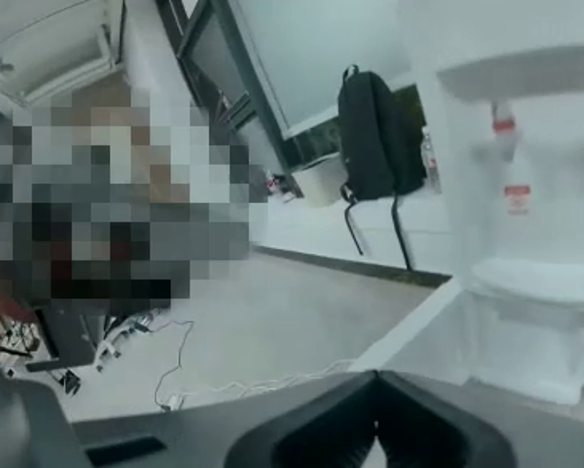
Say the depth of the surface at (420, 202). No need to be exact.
Roughly 705 millimetres from the viewpoint.
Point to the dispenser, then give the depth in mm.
(556, 114), 132 millimetres
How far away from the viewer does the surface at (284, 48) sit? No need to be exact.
Maybe 1177 millimetres.
